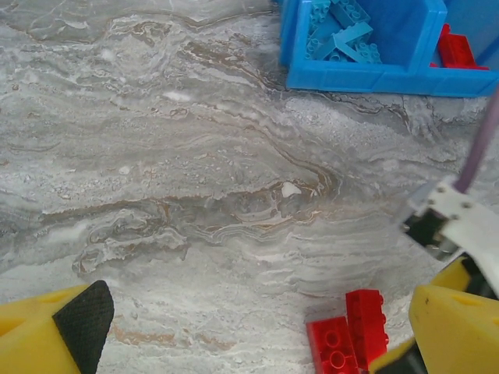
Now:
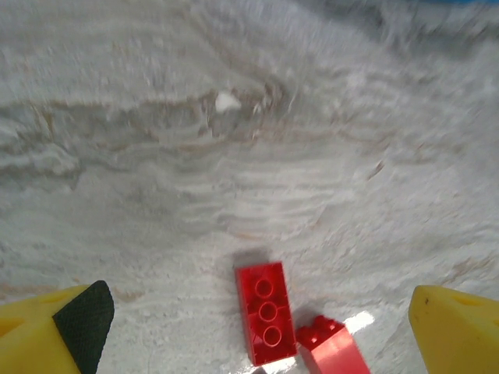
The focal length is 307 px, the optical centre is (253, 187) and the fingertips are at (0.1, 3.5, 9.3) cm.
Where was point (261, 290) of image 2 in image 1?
[330, 340]
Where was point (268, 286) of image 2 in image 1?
[336, 337]
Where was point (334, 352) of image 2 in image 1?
out of view
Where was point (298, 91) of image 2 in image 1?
[344, 178]
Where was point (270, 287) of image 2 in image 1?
[337, 338]
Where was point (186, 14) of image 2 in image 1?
[256, 128]
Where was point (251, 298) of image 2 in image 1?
[322, 347]
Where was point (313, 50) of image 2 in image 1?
[353, 145]
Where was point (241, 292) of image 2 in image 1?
[313, 343]
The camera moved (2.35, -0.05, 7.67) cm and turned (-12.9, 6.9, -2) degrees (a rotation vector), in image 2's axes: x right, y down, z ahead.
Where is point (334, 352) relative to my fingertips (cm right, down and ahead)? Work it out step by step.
Match in image 1: out of view, so can't triangulate
Depth ≈ 20.5 cm
Right of the camera ≈ 5.5 cm
Down from the camera ≈ 11.2 cm
Offset = (right, down, depth) - fingertips = (5.5, 11.2, 20.5) - (0.1, 3.5, 9.3) = (5.4, 7.7, 11.2) cm
Between the fingers? no
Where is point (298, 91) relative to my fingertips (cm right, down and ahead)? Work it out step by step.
Match in image 1: (344, 178)
Lens distortion: small
Corrected for the turn = (344, 178) rotated by (12.9, -6.9, 2) degrees = (308, 111)
Parallax in y = 111 - 91 = 20 px
Pixels from centre = 111 - 187 = -76 px
Depth = (focal length · move down - pixels from centre · move ahead) / parallax = (307 · (-0.05) - (-76) · 7.67) / 20 = (-15.35 - (-582.92)) / 20 = 567.57 / 20 = 28.4 cm
Right of the camera = (x - centre x) · depth / focal length = (298 - 253) · 28.4 / 307 = 4.2 cm
Down from the camera = (y - centre y) · depth / focal length = (91 - 187) · 28.4 / 307 = -8.9 cm
Offset = (right, down, depth) - fingertips = (4.2, -8.9, 28.4) - (0.1, 3.5, 9.3) = (4.1, -12.4, 19.1) cm
Between the fingers? no
